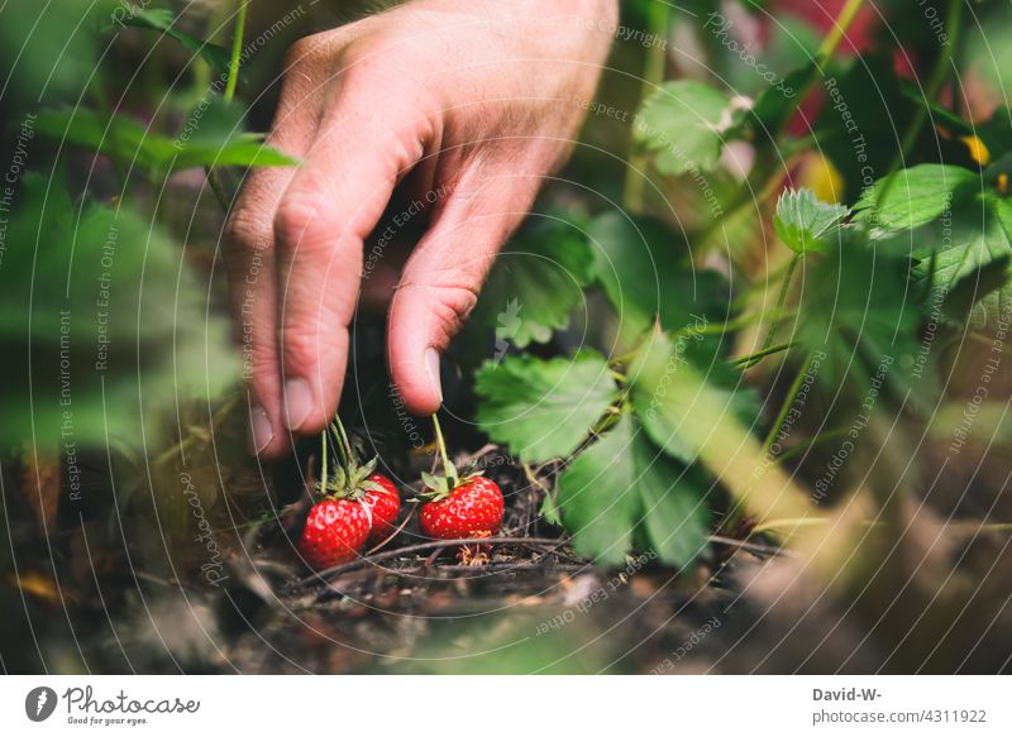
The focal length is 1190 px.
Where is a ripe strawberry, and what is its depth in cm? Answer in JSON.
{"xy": [347, 506], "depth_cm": 34.3}
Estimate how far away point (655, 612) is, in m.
0.365
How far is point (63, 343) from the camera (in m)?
0.345
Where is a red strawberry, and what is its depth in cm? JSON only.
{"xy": [463, 510], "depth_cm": 34.9}
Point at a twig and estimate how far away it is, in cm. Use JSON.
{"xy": [424, 549], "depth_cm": 34.8}
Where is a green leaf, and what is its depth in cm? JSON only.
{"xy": [160, 149], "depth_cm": 33.1}
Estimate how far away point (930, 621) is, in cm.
37.4
